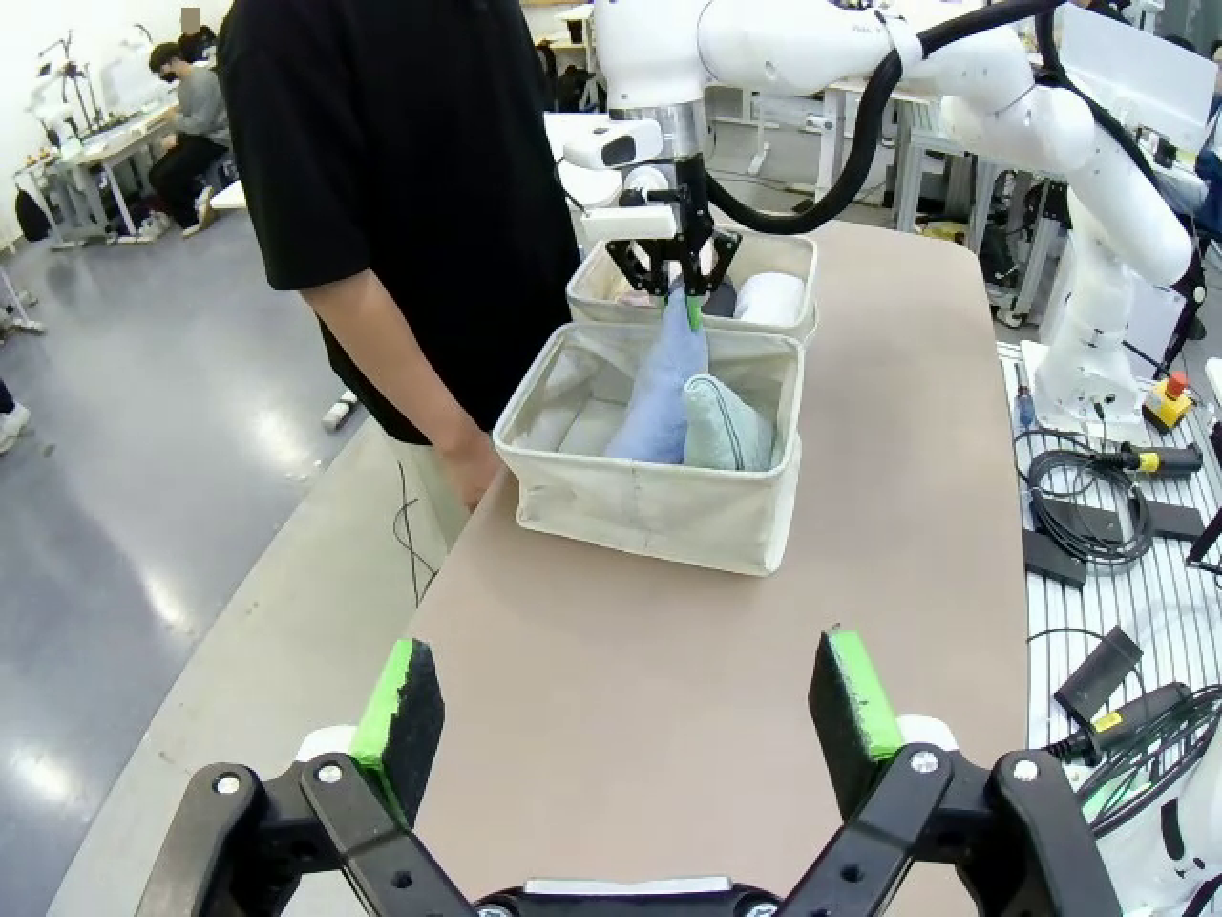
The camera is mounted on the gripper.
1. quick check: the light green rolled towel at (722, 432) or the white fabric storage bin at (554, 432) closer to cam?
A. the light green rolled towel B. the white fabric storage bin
A
